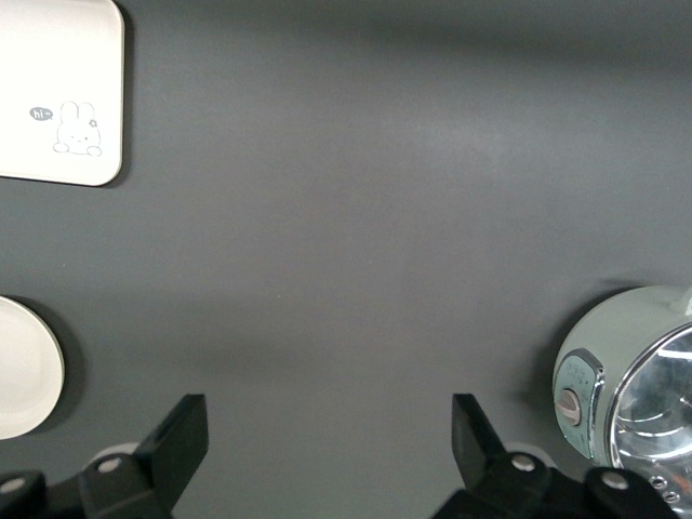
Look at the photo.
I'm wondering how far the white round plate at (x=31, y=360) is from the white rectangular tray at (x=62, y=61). 15.2 inches
